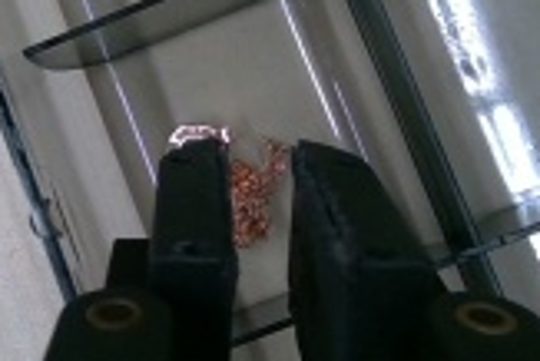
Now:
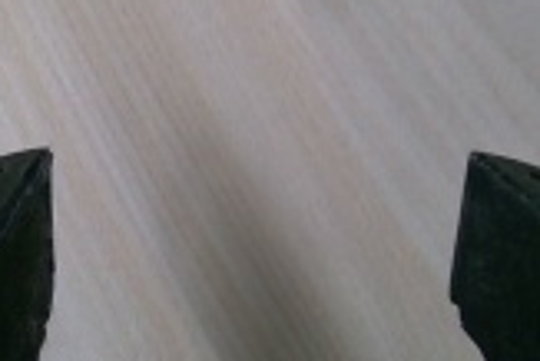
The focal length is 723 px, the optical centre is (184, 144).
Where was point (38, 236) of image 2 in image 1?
on the gripper
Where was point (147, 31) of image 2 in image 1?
out of view
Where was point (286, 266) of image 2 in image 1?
out of view
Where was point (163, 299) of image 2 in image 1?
out of view
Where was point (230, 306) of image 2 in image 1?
out of view
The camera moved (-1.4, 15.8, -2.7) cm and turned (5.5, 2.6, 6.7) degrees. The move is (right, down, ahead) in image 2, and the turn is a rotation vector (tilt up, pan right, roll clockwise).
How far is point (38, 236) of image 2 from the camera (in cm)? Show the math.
Match in image 1: it moves with the camera, so can't triangulate
Depth ≈ 9.5 cm
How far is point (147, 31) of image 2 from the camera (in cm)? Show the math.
Match in image 1: out of view, so can't triangulate
Depth ≈ 16.0 cm
